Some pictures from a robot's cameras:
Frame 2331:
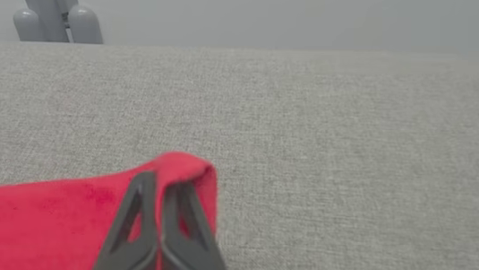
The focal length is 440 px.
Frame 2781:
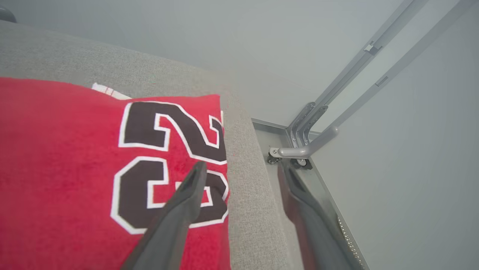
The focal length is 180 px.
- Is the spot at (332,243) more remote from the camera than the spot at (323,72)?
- nope
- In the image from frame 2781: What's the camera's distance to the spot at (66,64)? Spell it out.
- nine inches
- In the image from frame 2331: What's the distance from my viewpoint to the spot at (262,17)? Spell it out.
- twenty-two inches
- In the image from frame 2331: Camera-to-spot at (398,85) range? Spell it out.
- ten inches
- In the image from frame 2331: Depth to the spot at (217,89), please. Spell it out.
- ten inches
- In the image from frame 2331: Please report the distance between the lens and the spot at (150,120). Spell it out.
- nine inches
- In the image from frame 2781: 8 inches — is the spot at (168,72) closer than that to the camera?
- nope
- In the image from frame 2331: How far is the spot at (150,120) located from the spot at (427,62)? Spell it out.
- six inches
